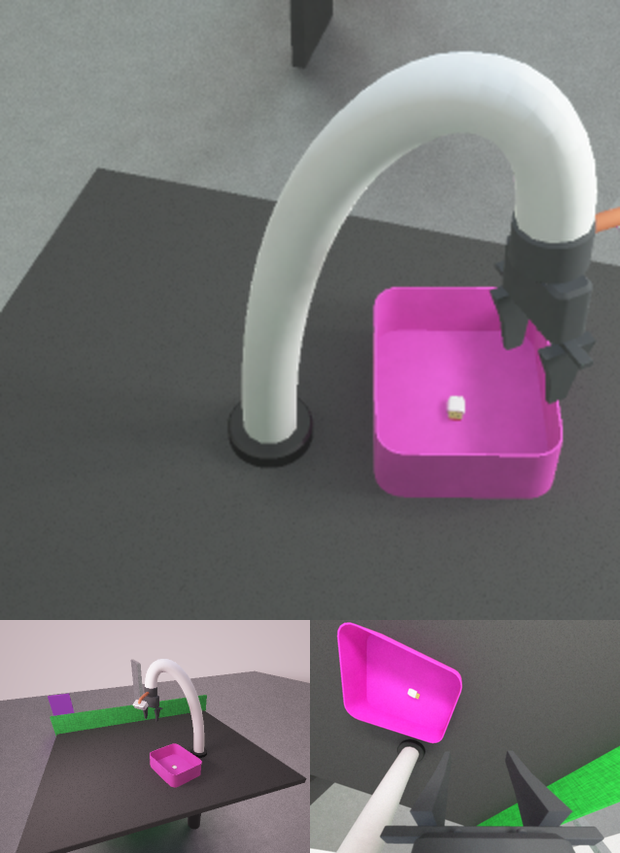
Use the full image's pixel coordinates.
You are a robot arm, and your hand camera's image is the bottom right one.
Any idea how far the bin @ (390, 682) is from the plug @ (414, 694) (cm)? 6.4 centimetres.
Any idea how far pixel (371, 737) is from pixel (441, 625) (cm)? 38.2 centimetres.
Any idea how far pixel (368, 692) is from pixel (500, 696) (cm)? 35.5 centimetres.
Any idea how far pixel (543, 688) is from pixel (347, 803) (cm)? 253.8 centimetres.
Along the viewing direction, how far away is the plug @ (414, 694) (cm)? 31.0 centimetres.
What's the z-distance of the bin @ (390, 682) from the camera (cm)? 30.2 centimetres.
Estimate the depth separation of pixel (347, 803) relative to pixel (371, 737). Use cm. 127.0 centimetres.
